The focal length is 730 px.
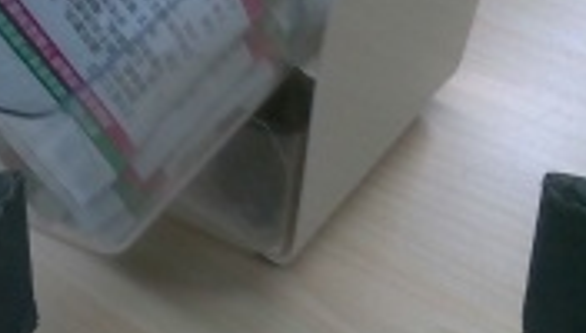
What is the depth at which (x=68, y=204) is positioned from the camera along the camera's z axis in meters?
0.16

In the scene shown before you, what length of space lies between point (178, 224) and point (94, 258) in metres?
0.04

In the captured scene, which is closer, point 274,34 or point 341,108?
point 274,34

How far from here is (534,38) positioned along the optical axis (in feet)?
1.42

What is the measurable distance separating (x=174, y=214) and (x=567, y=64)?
25.1 centimetres

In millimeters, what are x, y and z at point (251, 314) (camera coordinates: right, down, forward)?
(-16, 56, 272)

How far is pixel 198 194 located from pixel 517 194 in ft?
0.50

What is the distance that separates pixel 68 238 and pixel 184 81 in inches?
1.93

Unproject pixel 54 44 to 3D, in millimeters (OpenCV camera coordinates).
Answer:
(-47, -24, 139)

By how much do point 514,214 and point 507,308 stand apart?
52 millimetres

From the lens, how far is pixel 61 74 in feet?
0.47

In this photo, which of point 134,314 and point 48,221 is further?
point 134,314

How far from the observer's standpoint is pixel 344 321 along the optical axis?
0.28 m

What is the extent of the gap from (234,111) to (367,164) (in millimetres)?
120

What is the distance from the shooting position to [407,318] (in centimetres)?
27.9

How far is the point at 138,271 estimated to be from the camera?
0.28m

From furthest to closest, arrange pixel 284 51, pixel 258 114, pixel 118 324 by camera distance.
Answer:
1. pixel 118 324
2. pixel 258 114
3. pixel 284 51

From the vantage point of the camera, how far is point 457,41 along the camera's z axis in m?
0.34

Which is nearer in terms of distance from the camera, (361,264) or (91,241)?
(91,241)

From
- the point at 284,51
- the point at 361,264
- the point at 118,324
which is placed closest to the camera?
the point at 284,51

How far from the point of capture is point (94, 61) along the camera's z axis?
0.477ft

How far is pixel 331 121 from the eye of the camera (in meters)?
0.24

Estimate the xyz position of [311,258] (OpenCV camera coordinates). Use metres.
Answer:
(0.006, 0.037, 0.295)
